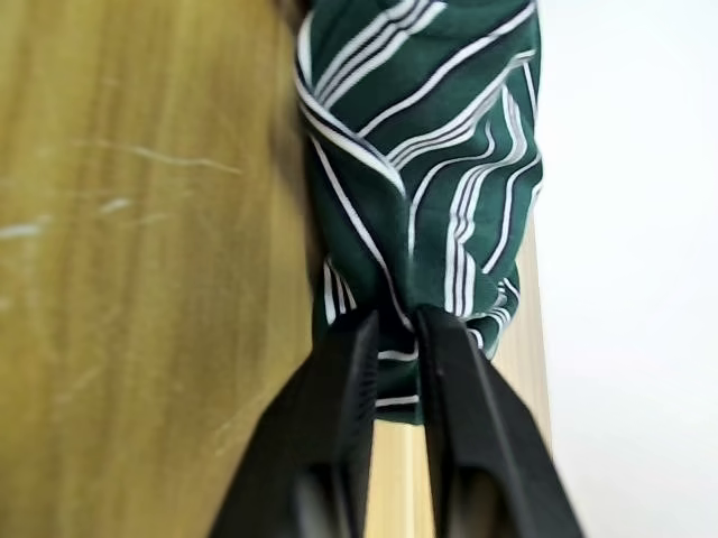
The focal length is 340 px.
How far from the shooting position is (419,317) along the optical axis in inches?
3.43

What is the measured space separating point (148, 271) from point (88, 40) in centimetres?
5.3

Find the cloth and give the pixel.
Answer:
(415, 258)

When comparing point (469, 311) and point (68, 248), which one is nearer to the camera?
point (68, 248)

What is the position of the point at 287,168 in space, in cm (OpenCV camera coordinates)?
(-2.7, -4.0, 11.7)

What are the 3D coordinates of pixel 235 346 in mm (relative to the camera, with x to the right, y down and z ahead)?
(-37, 17, 95)

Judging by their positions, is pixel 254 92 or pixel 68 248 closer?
pixel 68 248

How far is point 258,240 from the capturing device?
10.5 centimetres

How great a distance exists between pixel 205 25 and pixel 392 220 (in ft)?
0.249

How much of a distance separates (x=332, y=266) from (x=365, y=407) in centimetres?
5.3

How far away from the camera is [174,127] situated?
8.7cm

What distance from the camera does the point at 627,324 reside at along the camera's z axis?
0.593 m

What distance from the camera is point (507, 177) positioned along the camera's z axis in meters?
0.171

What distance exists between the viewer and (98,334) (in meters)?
0.074

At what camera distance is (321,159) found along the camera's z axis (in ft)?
0.345

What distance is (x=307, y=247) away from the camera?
0.403 ft

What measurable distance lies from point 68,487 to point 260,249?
0.229 feet

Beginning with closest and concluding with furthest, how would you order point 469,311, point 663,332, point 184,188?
point 184,188, point 469,311, point 663,332
